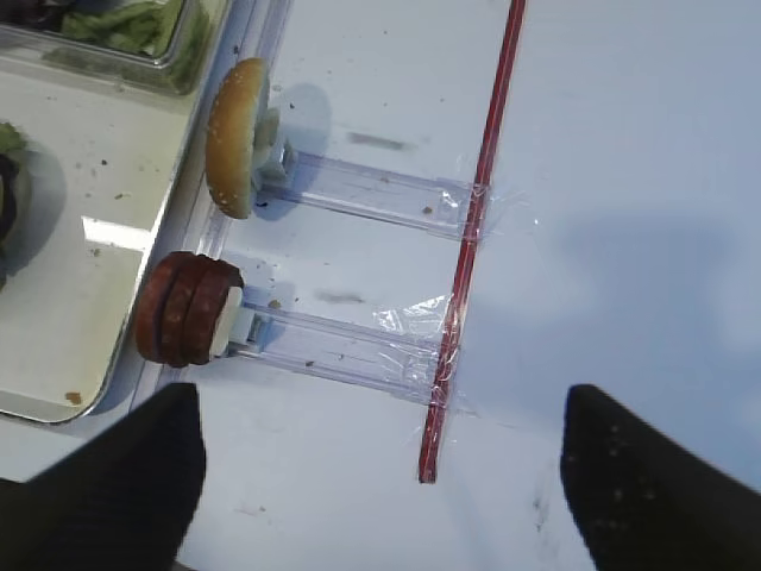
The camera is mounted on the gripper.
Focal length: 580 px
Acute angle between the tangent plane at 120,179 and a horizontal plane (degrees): 0°
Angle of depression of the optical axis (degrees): 80°
